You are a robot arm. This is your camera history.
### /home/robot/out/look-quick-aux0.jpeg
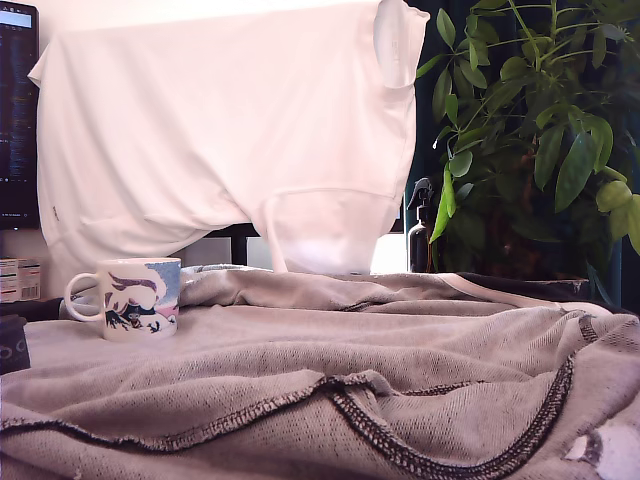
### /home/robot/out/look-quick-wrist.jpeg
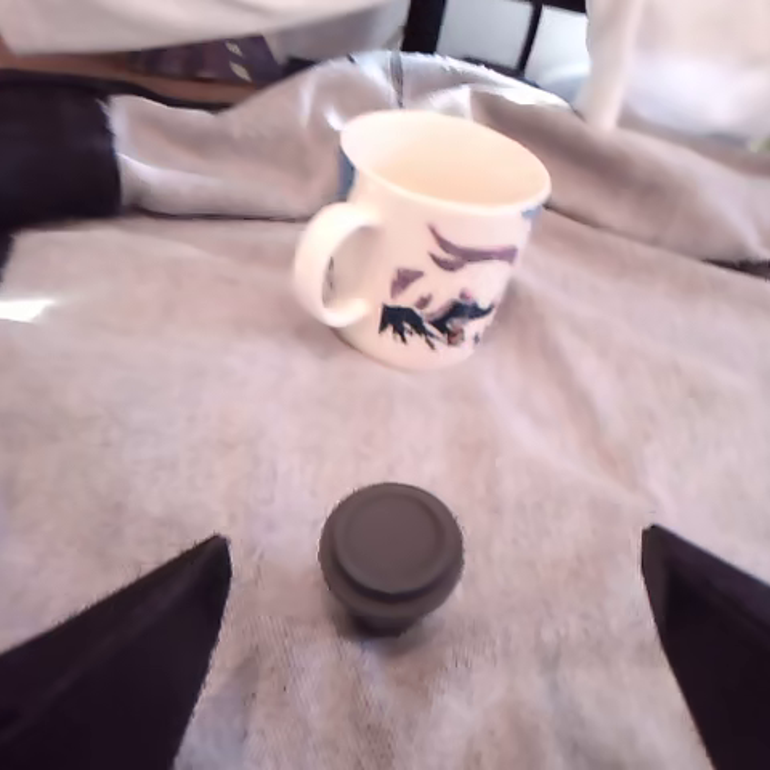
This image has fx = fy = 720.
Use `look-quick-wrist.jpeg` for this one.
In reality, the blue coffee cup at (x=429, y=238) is 7.0 cm wide.
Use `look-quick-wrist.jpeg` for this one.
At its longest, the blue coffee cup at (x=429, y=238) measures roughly 10.4 cm.
